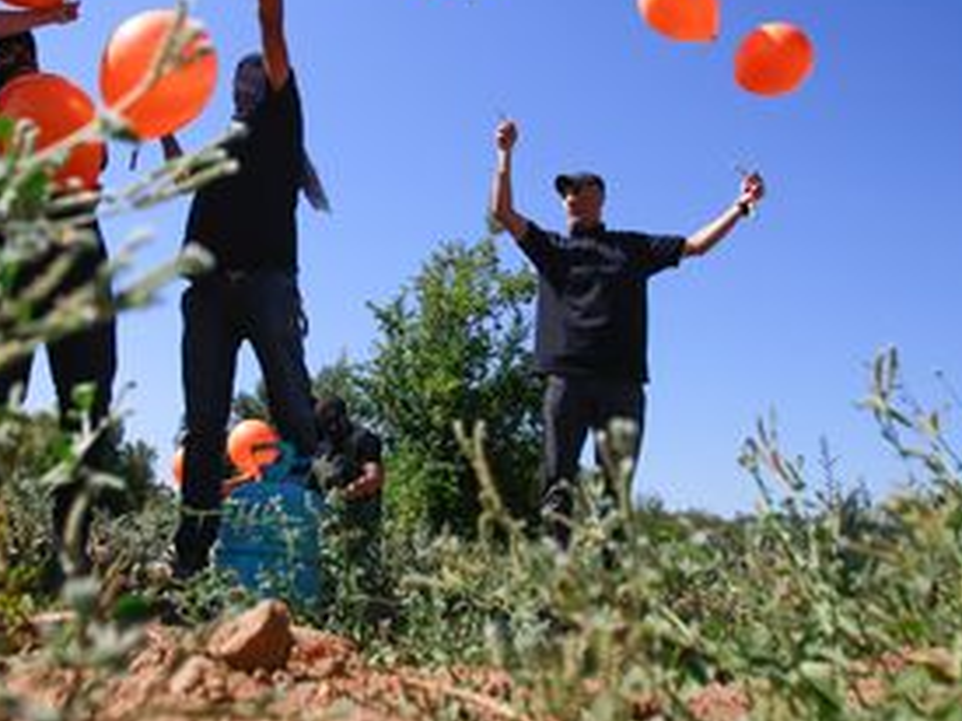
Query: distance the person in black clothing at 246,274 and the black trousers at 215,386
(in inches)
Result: About 13.6 in.
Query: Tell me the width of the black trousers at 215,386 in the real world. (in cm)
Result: About 40.7 cm.
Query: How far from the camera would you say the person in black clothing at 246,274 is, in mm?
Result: About 4018 mm.
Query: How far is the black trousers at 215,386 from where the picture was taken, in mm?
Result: About 4021 mm.
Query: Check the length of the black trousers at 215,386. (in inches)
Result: About 36.8 in.
